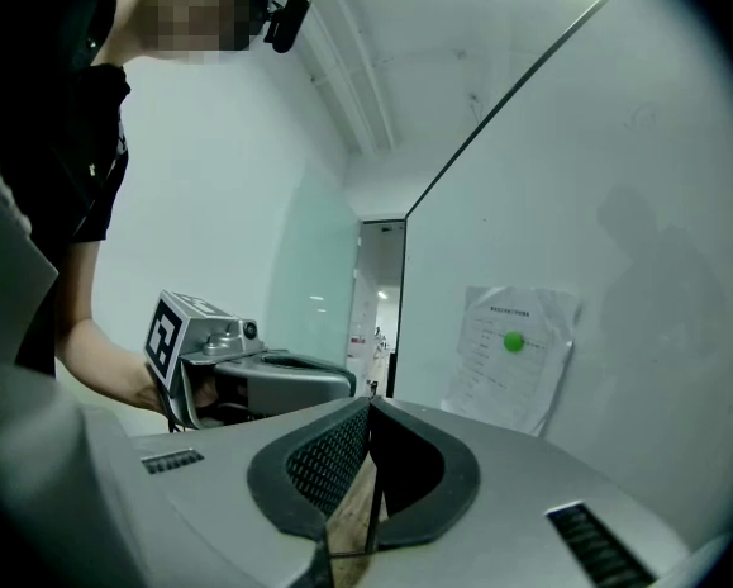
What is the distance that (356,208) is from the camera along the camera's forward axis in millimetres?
2005

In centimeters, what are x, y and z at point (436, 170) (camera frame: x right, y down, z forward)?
(75.5, -136.8, 183.0)

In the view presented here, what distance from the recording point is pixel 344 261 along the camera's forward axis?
174.6 centimetres

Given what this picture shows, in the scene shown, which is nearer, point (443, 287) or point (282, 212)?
point (443, 287)

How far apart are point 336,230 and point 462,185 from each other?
1358 millimetres

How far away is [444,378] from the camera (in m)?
0.377

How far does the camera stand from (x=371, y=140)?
199.8cm

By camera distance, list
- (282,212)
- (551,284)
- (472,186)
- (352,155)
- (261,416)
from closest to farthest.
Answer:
(261,416) < (551,284) < (472,186) < (282,212) < (352,155)

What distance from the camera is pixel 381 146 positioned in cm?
216.6

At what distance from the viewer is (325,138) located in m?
1.712

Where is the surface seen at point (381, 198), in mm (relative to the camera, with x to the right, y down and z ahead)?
(158, -1032, 1938)

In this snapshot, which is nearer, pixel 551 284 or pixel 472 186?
pixel 551 284

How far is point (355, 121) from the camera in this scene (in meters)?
1.723

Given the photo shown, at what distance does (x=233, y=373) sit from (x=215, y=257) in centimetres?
101.7

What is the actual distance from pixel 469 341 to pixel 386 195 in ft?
6.456

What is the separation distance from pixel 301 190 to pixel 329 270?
2.138ft

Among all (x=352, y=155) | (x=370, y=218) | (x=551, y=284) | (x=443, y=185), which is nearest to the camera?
(x=551, y=284)

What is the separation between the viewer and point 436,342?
1.451 ft

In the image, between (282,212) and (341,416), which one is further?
(282,212)

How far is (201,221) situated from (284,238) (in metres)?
0.507

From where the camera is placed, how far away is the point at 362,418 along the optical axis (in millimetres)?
93

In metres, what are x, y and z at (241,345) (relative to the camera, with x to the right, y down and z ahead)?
(-0.117, 0.047, 0.158)

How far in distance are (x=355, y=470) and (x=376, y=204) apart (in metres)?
2.136
